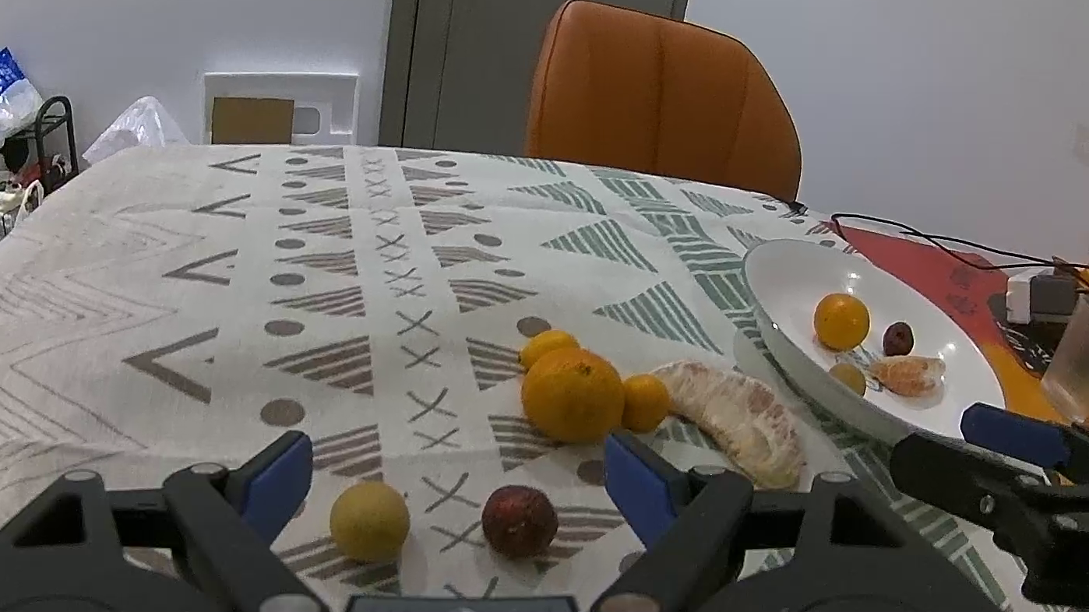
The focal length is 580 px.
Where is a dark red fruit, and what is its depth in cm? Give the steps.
Position in the image: (519, 518)
Endpoints: (481, 522), (558, 522)
Apparent size = 558 - 481 = 77 px
Real size ~ 2.6 cm
Distance from the camera = focal length * real size / apparent size = 580 * 2.6 / 77 = 19.6 cm
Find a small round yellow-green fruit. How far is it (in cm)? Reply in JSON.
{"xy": [368, 522], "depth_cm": 17.3}
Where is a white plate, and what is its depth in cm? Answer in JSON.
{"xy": [787, 276], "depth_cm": 35.3}
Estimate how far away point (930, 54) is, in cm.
72.9
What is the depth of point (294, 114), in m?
1.570
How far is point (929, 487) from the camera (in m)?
0.122
